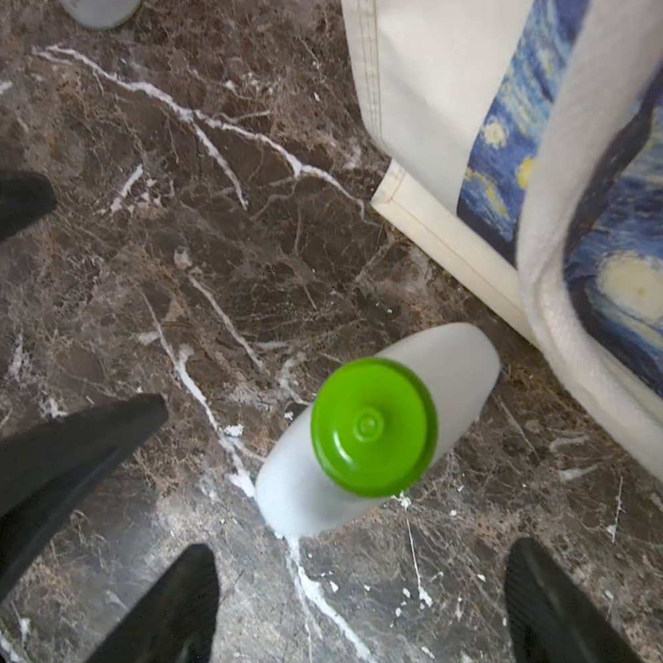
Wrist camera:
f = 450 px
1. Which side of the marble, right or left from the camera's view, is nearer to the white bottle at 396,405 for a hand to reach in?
right
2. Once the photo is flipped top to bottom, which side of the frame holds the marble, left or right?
left
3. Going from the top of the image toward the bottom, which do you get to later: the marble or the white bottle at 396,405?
the white bottle
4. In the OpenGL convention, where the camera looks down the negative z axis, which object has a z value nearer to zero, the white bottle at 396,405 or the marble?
the white bottle
